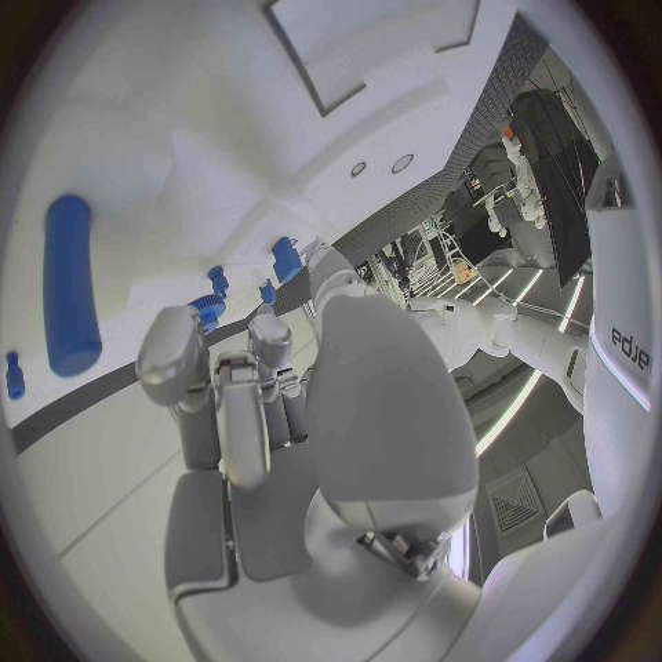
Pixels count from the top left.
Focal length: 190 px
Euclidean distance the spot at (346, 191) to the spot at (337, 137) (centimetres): 5.9
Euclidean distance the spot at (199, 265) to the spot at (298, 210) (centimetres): 8.0
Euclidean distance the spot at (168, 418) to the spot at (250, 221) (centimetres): 113.7
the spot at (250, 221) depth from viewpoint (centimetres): 10.9
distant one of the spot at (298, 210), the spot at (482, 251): spot at (482, 251)
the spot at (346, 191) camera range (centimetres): 13.7
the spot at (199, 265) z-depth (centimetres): 11.2
